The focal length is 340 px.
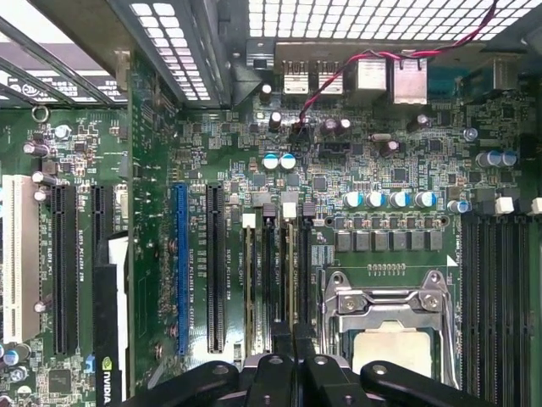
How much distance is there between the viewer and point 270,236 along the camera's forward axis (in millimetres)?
184

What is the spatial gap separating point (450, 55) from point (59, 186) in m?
0.21

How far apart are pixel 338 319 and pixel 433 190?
0.09 m

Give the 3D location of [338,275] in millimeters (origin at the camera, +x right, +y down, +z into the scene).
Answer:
(39, 38, 189)

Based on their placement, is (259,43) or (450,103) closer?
(259,43)

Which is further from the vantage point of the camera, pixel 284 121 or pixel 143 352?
pixel 284 121

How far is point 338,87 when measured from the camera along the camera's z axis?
6.85 inches

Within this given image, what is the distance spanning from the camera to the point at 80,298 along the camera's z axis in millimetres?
183

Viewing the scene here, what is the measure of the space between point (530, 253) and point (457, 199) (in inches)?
2.12

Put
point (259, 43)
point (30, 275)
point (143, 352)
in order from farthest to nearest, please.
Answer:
point (30, 275) > point (259, 43) > point (143, 352)

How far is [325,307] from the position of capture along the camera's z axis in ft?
0.60

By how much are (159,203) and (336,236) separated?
0.10 meters

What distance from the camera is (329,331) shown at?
18.6 cm

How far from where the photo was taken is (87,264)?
0.602 ft

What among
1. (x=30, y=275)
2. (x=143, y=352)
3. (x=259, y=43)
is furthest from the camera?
(x=30, y=275)

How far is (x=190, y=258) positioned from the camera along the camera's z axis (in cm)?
18.6

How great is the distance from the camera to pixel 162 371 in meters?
0.14

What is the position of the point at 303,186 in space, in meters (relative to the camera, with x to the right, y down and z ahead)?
(0.019, -0.012, 0.188)

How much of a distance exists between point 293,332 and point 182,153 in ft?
0.36

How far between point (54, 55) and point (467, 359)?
251 millimetres

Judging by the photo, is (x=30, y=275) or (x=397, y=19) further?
(x=30, y=275)

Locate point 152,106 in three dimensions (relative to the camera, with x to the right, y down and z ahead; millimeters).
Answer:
(-47, -41, 134)

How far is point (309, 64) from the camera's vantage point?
6.79 inches
